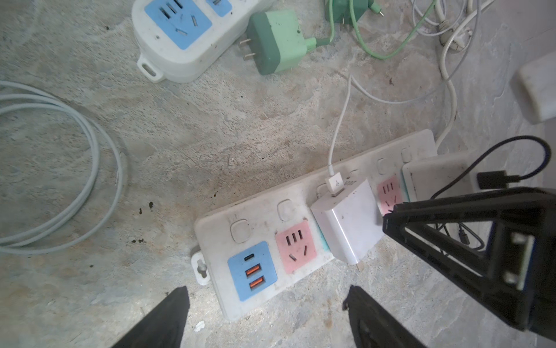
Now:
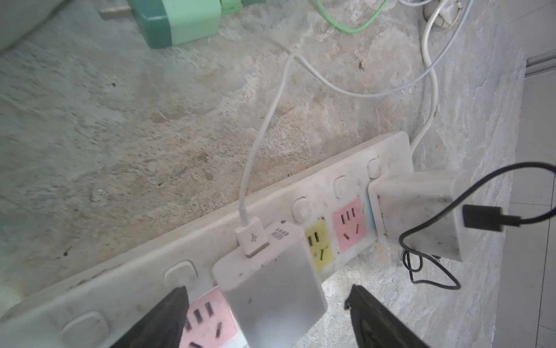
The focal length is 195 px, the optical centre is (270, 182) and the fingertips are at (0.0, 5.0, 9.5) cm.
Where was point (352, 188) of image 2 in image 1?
[390, 168]
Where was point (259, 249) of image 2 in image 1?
[339, 192]
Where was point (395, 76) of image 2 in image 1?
[418, 89]
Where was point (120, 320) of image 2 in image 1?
[256, 228]
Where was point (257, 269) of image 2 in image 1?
[344, 198]
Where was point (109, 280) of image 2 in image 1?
[252, 203]
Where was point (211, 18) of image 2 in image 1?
[301, 56]
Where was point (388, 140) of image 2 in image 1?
[417, 135]
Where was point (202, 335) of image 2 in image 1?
[296, 250]
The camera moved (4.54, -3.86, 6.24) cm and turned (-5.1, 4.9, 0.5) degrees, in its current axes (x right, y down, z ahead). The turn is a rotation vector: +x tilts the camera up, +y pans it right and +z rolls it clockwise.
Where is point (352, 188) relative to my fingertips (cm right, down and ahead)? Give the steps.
In image 1: (390, 168)
Lens distortion: small
With the camera's turn undone = (390, 168) rotated by (5.1, -4.9, -0.5) degrees = (369, 151)
Shift in y = 151 - 188 = -37 px
Pixels from centre = 151 - 182 = -31 px
Depth = (focal length × move down - pixels from centre × move ahead) / shift = (195 × (-3.86) - (-31) × 6.24) / (-37) = (-752.7 - (-193.44)) / (-37) = -559.26 / (-37) = 15.1 cm
Right of the camera = (x - centre x) × depth / focal length = (352 - 270) × 15.1 / 195 = 6.3 cm
Down from the camera = (y - centre y) × depth / focal length = (188 - 182) × 15.1 / 195 = 0.5 cm
From the fingertips = (right, down, depth) - fingertips = (6.3, 0.5, 15.1) - (0.0, 5.0, 9.5) = (6.3, -4.5, 5.6) cm
Would the fingertips close on that exact spot? no
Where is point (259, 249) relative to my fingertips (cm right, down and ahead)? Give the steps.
In image 1: (339, 192)
Lens distortion: small
With the camera's turn undone = (339, 192) rotated by (5.1, -4.9, -0.5) degrees = (321, 174)
Shift in y = 174 - 249 = -75 px
Pixels from centre = 174 - 182 = -8 px
Depth = (focal length × move down - pixels from centre × move ahead) / shift = (195 × (-3.86) - (-8) × 6.24) / (-75) = (-752.7 - (-49.92)) / (-75) = -702.78 / (-75) = 9.4 cm
Right of the camera ≈ -0.5 cm
Down from the camera ≈ 3.0 cm
From the fingertips = (right, down, depth) - fingertips = (-0.5, 3.0, 9.4) - (0.0, 5.0, 9.5) = (-0.5, -2.0, -0.1) cm
Would the fingertips close on that exact spot? no
